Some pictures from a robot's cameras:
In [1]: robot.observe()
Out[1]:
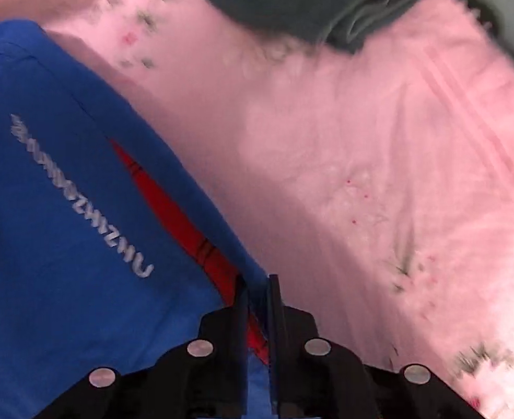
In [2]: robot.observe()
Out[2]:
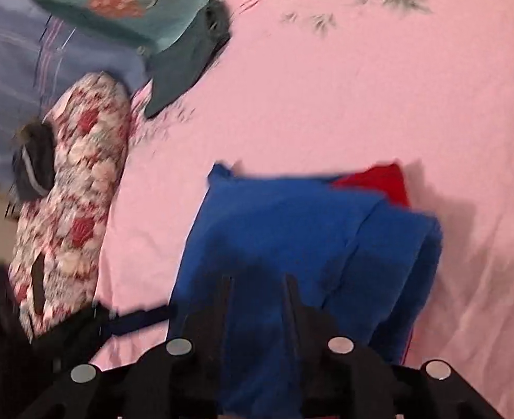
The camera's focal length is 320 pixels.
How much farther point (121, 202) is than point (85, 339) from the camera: 43cm.
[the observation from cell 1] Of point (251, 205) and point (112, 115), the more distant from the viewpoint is point (251, 205).
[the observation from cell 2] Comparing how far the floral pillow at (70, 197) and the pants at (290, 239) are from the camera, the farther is the floral pillow.
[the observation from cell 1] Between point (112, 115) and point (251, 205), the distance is 10cm.
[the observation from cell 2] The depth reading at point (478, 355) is 12cm.
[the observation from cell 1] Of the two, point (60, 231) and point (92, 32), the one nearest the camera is point (60, 231).
